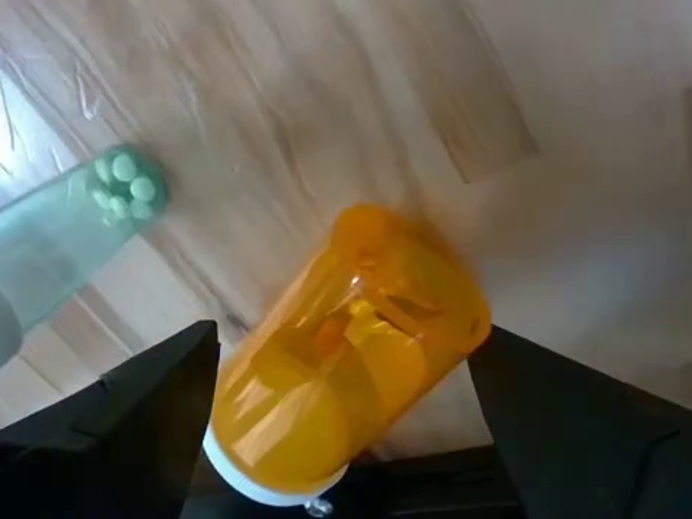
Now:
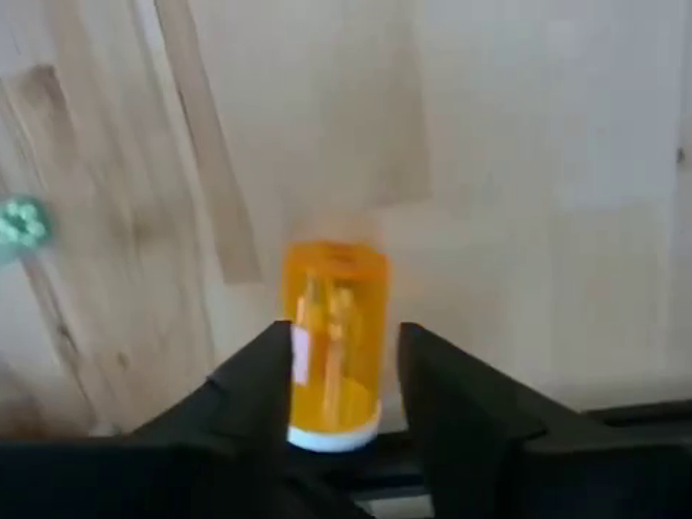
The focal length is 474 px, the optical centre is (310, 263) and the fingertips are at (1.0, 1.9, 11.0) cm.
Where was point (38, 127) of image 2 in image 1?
[78, 22]
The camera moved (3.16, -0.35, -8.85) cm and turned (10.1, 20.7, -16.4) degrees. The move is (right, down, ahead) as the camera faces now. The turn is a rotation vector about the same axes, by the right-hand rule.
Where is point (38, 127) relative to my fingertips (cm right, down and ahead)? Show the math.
Match in image 1: (78, 22)
Lens distortion: small
With the camera's turn undone = (78, 22) rotated by (-10.1, -20.7, 16.4) degrees = (-62, -14)
Parallax in y = -14 - 127 = -141 px
Pixels from centre = -14 - 263 = -277 px
Depth = (focal length * move down - pixels from centre * move ahead) / parallax = (474 * (-0.35) - (-277) * (-8.85)) / (-141) = (-165.9 - 2451.45) / (-141) = -2617.35 / (-141) = 18.6 cm
Right of the camera = (x - centre x) * depth / focal length = (38 - 310) * 18.6 / 474 = -10.7 cm
Down from the camera = (y - centre y) * depth / focal length = (127 - 263) * 18.6 / 474 = -5.3 cm
From the fingertips = (right, down, depth) - fingertips = (-10.7, -5.3, 18.6) - (1.0, 1.9, 11.0) = (-11.7, -7.2, 7.6) cm
Between the fingers? no
